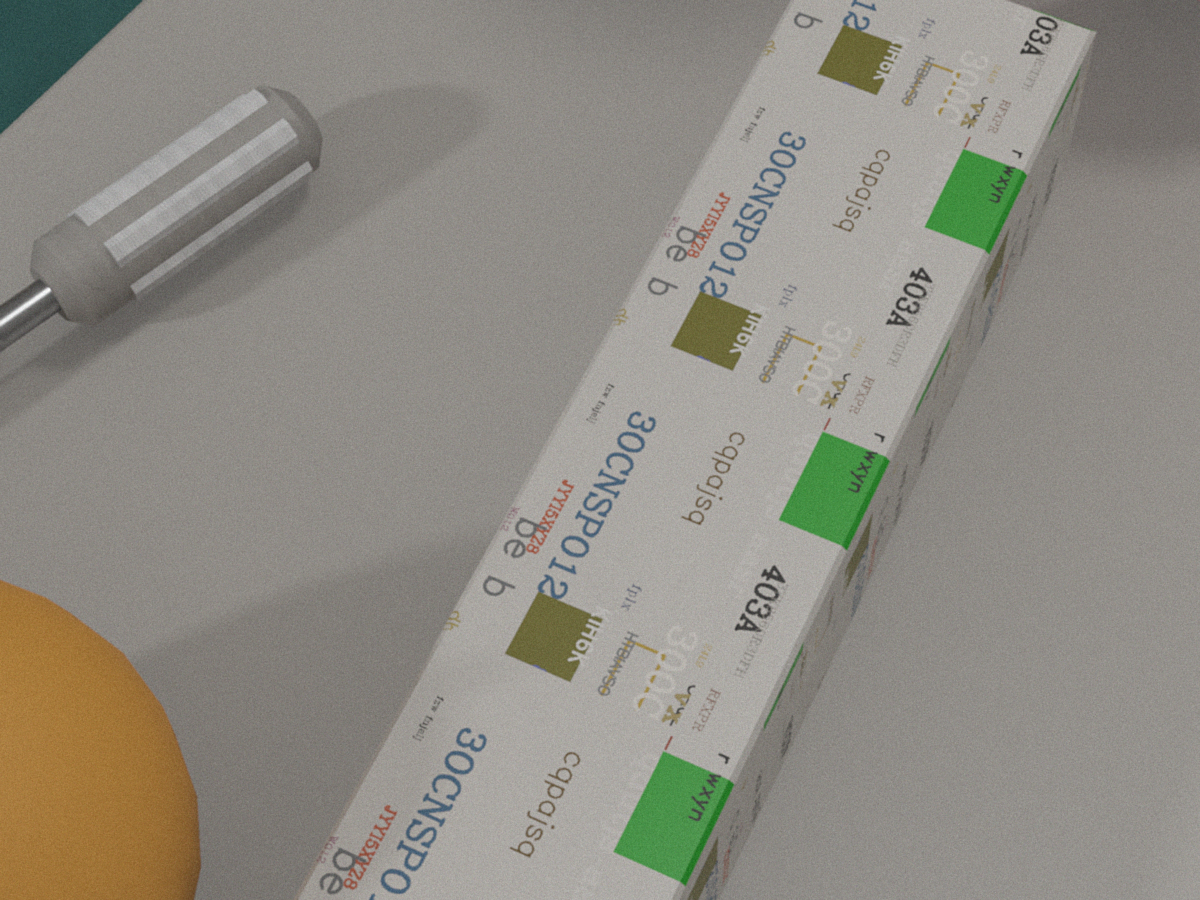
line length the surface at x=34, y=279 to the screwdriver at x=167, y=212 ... 24 mm
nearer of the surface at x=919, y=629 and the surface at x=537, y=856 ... the surface at x=537, y=856
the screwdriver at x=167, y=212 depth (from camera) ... 398 mm
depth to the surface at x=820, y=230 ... 367 mm
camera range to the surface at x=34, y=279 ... 403 mm
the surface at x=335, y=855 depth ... 325 mm
